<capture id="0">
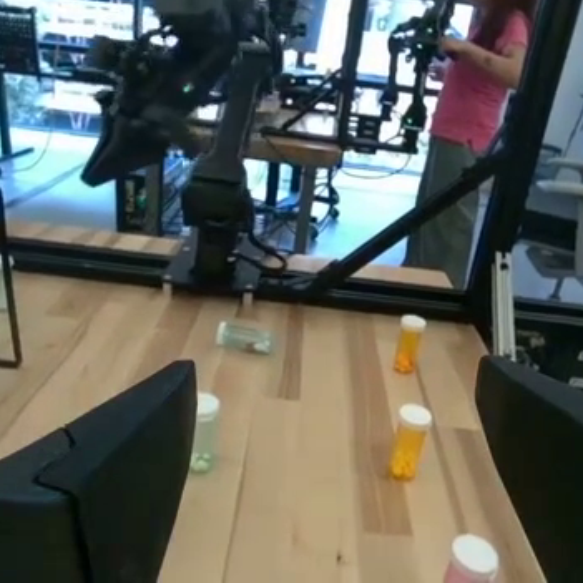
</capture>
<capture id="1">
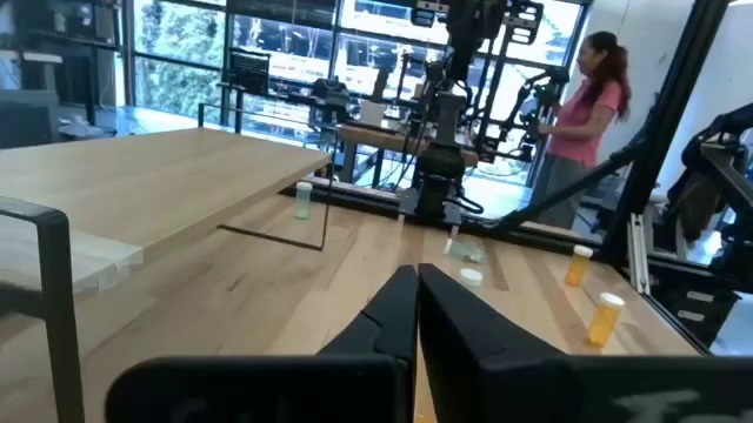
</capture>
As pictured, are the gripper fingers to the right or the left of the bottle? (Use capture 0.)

Left.

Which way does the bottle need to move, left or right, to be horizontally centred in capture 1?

Left.

